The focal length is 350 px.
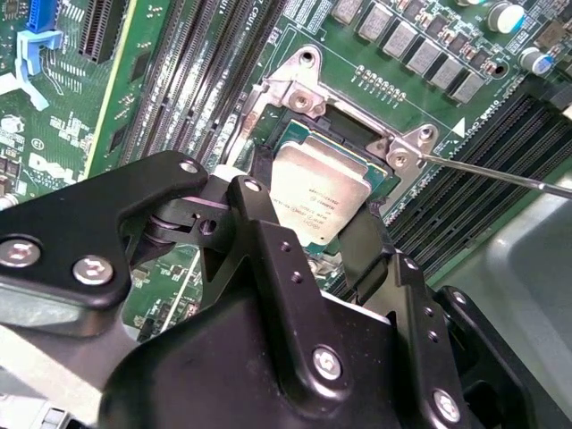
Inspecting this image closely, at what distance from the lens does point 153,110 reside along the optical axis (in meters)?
0.136

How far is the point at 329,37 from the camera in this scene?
0.401 ft

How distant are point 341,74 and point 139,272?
0.474ft

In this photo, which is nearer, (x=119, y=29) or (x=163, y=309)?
(x=119, y=29)

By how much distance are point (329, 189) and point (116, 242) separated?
0.306ft

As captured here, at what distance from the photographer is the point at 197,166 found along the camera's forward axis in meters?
0.106

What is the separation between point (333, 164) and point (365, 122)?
2.0 cm

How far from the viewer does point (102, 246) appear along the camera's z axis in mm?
66

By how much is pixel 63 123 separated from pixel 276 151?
0.089m

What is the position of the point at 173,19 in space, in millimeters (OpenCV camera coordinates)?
(-38, -66, 120)

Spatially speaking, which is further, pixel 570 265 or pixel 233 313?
pixel 570 265

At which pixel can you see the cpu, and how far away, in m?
[317, 192], 0.146 m

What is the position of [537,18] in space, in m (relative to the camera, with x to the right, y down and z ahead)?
(0.084, -0.065, 0.116)

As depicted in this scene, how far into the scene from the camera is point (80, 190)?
0.249 feet

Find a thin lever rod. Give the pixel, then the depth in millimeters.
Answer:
(500,176), 106 millimeters

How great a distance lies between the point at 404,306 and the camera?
0.313ft

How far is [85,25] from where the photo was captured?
11.4cm

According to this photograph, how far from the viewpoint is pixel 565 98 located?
0.113 m

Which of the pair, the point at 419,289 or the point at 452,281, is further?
the point at 452,281
